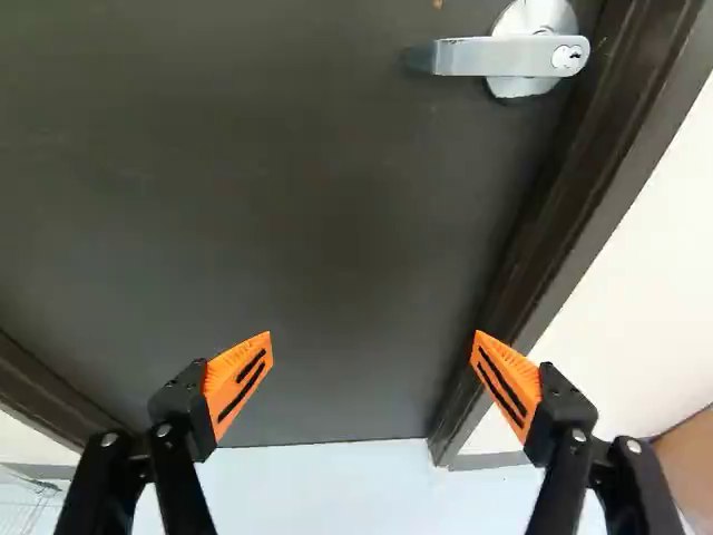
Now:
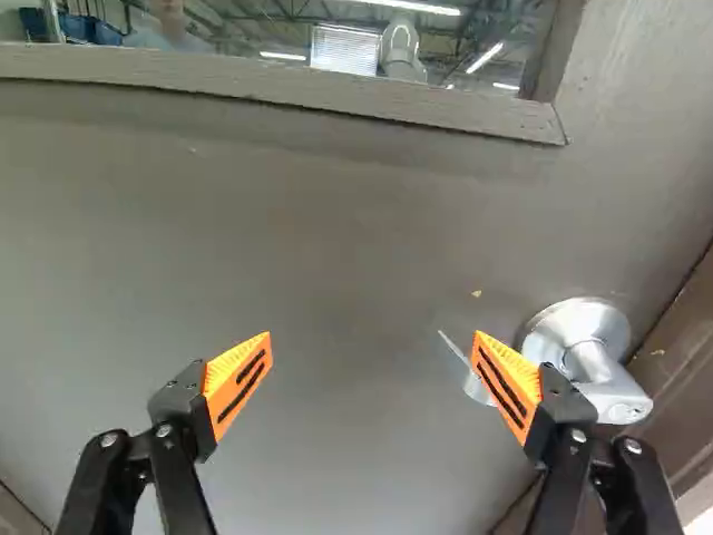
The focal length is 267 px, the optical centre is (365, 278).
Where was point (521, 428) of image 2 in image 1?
on the gripper
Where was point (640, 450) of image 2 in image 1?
on the gripper
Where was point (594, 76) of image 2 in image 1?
out of view
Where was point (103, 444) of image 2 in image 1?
on the gripper
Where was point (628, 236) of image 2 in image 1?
out of view
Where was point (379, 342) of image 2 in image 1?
[357, 87]
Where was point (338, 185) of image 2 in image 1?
out of view
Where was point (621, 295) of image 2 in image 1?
out of view
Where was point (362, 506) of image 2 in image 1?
[371, 300]
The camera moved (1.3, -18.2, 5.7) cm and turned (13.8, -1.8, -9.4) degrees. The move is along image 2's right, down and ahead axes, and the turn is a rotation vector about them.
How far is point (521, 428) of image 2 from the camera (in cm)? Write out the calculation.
Match in image 1: it moves with the camera, so can't triangulate
Depth ~ 12.5 cm
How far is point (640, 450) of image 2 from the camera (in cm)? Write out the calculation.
Match in image 1: it moves with the camera, so can't triangulate
Depth ~ 9.7 cm
